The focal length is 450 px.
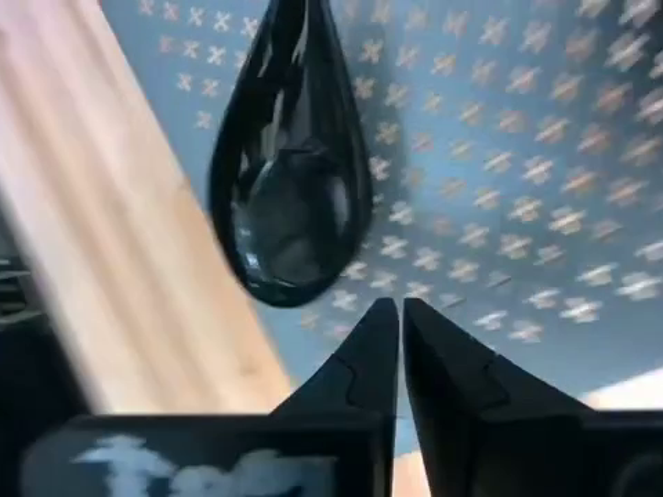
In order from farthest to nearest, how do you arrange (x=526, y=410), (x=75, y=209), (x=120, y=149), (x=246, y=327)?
(x=75, y=209) → (x=120, y=149) → (x=246, y=327) → (x=526, y=410)

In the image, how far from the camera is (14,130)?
456mm

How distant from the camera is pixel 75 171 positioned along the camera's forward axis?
427 millimetres

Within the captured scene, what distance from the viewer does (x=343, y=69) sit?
0.419 feet

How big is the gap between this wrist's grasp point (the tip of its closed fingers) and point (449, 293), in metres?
0.030

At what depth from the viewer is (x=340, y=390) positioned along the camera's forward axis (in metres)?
0.064

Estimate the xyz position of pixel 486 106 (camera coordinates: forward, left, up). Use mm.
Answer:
(121, -43, 39)

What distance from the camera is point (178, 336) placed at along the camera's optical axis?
400mm

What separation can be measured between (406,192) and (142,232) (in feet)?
1.067

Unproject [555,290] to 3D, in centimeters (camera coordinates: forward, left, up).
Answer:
(11.9, -6.2, -1.2)

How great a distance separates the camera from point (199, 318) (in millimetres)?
387

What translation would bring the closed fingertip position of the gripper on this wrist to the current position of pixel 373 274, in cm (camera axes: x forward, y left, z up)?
(3.4, 0.5, 1.0)

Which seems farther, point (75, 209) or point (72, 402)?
point (72, 402)

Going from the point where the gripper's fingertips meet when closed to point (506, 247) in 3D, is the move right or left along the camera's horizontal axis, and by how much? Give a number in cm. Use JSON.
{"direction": "right", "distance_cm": 3.1}

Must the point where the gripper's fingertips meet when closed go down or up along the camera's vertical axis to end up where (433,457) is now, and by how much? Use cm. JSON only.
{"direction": "down", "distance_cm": 2.1}

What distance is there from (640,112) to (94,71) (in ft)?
1.386

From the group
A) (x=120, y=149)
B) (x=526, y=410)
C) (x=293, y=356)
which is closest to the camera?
(x=526, y=410)

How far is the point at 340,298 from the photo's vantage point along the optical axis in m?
0.149

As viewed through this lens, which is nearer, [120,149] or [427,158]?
[427,158]

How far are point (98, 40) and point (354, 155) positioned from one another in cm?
36.4

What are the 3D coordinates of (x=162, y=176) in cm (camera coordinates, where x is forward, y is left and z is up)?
(38.2, 13.9, 6.0)

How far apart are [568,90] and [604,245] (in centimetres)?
4.2

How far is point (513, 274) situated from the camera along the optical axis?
0.406 feet

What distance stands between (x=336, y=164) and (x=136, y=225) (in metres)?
0.324

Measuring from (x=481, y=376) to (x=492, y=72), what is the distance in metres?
0.088

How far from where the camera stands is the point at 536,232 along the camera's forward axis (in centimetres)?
11.9

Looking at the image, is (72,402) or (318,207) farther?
(72,402)
